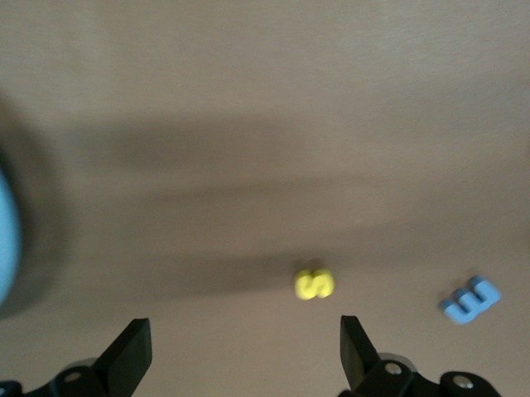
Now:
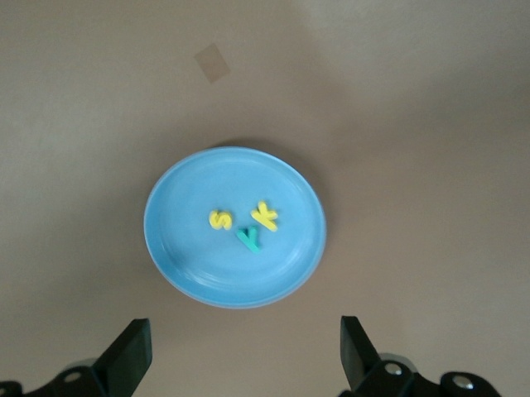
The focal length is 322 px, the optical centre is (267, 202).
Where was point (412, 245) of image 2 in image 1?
[195, 317]
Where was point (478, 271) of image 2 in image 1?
[293, 381]
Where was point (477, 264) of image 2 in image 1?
[293, 370]
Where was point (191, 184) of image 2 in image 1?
out of view
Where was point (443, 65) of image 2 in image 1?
[278, 25]
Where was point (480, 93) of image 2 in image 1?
[335, 99]
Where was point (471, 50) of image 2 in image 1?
[329, 14]
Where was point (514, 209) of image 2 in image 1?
[359, 306]
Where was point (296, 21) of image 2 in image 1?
out of view
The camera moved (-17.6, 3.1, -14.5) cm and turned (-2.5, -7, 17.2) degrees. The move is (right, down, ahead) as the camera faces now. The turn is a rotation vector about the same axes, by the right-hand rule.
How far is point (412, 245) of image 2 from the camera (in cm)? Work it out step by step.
In image 1: (195, 317)
Lens distortion: small
With the camera's turn undone = (195, 317) rotated by (2.5, 7, -17.2) degrees = (269, 310)
Parallax in x = 269 − 412 = -143 px
Pixels from centre = 269 − 267 = 2 px
Depth = (focal length × move right − pixels from centre × move ahead) ÷ parallax = (322 × (-17.6) − 2 × (-14.5)) ÷ (-143) = (-5667.2 − (-29)) ÷ (-143) = -5638.2 ÷ (-143) = 39.4 cm
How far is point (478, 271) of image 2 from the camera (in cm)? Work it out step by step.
In image 1: (293, 381)
Lens distortion: small
With the camera's turn undone = (293, 381) rotated by (2.5, 7, -17.2) degrees = (382, 346)
Parallax in x = 382 − 478 = -96 px
Pixels from centre = 382 − 267 = 115 px
Depth = (focal length × move right − pixels from centre × move ahead) ÷ parallax = (322 × (-17.6) − 115 × (-14.5)) ÷ (-96) = (-5667.2 − (-1667.5)) ÷ (-96) = -3999.7 ÷ (-96) = 41.7 cm
